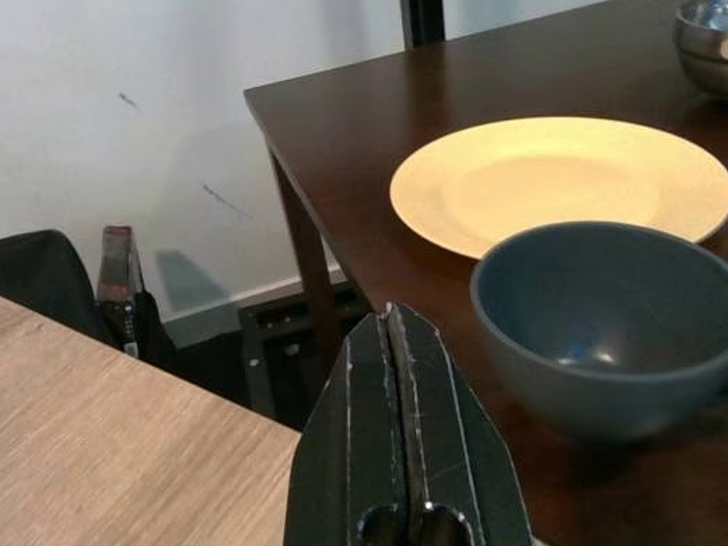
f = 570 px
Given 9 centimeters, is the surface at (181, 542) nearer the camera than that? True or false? False.
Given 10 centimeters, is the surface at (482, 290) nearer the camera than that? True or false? False.
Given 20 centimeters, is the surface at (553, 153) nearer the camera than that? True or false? False.
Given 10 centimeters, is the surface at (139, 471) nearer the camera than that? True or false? False.
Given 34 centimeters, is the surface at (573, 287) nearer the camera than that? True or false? True.
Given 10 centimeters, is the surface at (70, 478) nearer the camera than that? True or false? False.
